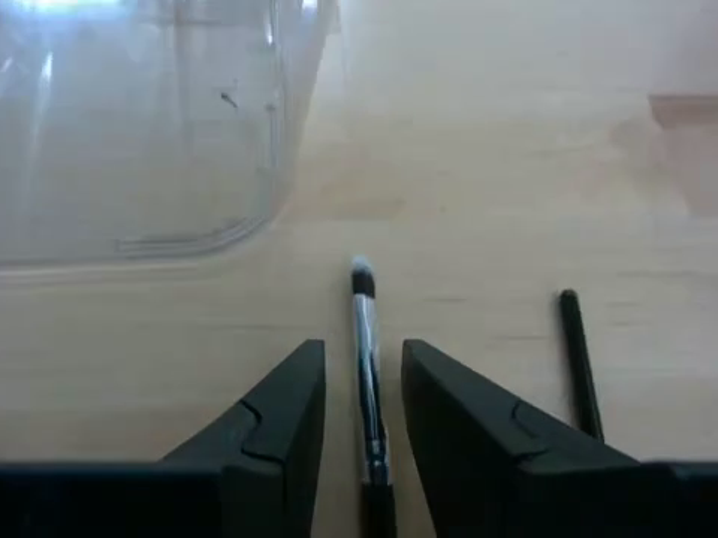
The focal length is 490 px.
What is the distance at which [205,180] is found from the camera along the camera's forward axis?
0.388 ft

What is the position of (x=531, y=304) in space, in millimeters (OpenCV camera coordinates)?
(41, 9, 120)

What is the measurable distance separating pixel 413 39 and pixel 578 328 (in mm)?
93

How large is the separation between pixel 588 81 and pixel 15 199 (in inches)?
6.31

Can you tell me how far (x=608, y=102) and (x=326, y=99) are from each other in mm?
83

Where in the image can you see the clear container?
(63,135)

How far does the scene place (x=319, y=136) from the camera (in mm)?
128

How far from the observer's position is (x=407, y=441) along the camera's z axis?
104mm

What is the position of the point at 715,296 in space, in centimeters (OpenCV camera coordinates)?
(9.0, 0.7, 12.9)

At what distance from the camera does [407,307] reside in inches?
4.52

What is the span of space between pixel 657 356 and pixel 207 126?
12.5 centimetres

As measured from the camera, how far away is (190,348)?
0.338 feet

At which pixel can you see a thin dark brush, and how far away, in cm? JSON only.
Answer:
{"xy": [364, 336], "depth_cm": 10.9}

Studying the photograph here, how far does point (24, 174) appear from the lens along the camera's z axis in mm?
112

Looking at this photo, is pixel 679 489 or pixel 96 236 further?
pixel 96 236

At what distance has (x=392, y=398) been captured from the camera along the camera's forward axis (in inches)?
4.21

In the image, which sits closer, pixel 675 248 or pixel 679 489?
pixel 679 489

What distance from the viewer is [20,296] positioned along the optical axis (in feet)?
0.332

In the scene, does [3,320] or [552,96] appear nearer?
[3,320]
